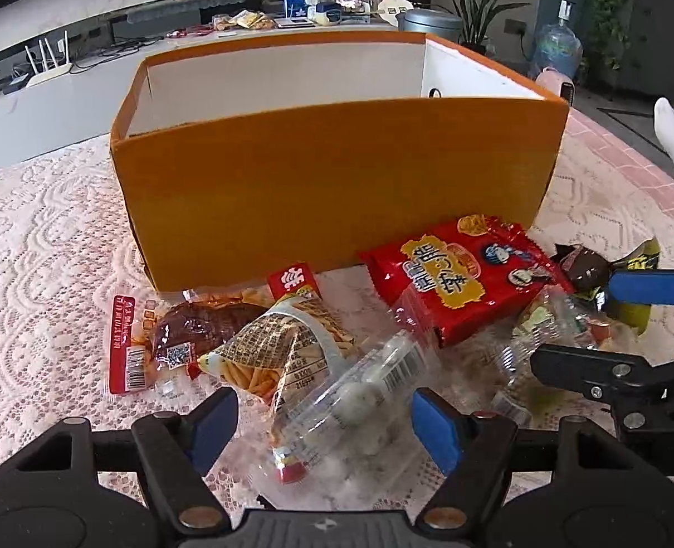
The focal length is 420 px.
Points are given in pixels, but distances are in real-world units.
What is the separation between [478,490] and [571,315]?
0.162 m

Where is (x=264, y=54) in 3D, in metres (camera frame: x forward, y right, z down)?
(0.354, -0.067, -0.210)

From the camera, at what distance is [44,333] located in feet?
0.752

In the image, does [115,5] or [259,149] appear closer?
[259,149]

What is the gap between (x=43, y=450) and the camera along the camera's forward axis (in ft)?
0.225

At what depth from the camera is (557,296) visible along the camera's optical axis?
0.202 metres

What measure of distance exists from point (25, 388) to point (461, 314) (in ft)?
0.877

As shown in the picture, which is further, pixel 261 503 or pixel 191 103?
pixel 191 103

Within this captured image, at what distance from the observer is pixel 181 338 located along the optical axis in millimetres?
219

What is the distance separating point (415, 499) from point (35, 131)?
181.5 centimetres

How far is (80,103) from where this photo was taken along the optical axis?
1.309 m

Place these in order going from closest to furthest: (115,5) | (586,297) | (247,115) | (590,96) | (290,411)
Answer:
(290,411) → (247,115) → (586,297) → (115,5) → (590,96)

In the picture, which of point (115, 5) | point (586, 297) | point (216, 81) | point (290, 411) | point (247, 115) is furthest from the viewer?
point (115, 5)

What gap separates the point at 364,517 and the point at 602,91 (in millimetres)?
3090

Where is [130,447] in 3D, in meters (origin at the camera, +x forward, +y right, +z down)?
(0.083, -0.049, 0.041)

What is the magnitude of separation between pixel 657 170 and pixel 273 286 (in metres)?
0.578

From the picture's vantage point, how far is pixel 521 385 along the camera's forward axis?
0.184 m

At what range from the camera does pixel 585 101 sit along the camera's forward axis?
200.4 cm

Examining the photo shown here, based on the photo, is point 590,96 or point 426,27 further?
point 590,96

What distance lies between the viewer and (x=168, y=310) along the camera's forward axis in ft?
0.766

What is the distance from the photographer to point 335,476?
0.522 feet

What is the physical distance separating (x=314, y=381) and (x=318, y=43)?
0.336 metres

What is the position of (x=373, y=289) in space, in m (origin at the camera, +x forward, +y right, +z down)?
(0.269, 0.024, 0.010)
